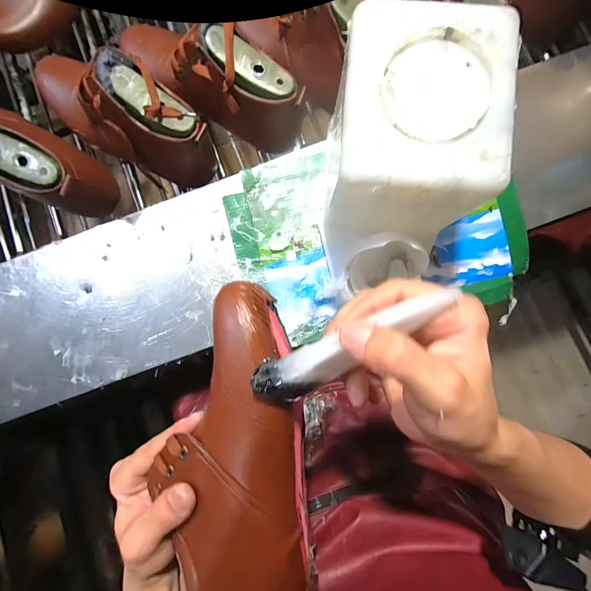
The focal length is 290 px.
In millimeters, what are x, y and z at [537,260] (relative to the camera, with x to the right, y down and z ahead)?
(812, -119, 958)

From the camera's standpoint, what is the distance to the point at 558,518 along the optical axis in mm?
229

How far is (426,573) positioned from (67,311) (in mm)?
519

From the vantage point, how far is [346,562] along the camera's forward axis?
1.006 ft

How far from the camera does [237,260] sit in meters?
0.382

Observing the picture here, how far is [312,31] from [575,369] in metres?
1.390

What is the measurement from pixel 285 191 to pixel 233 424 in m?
0.292

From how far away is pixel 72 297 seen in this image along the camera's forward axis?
15.77 inches

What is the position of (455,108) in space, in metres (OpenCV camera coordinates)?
(0.120, -0.140, 0.215)

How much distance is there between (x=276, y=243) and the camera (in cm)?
37.6

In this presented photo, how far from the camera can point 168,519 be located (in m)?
0.216

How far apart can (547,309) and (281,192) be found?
1.137 metres

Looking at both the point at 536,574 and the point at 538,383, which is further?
the point at 538,383

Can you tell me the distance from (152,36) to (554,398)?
153.6cm

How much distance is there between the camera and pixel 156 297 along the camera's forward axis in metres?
0.392

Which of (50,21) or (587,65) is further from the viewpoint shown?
(587,65)

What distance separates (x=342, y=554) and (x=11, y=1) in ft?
2.916

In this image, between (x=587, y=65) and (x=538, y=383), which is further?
(x=538, y=383)

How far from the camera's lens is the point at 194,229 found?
1.289ft

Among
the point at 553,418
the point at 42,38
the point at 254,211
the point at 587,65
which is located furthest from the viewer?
the point at 553,418

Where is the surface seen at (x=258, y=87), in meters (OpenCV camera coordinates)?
(-0.044, -0.244, 0.335)

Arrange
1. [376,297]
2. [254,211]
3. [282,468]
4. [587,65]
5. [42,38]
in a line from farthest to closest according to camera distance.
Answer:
1. [587,65]
2. [42,38]
3. [254,211]
4. [282,468]
5. [376,297]

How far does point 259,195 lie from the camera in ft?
1.250
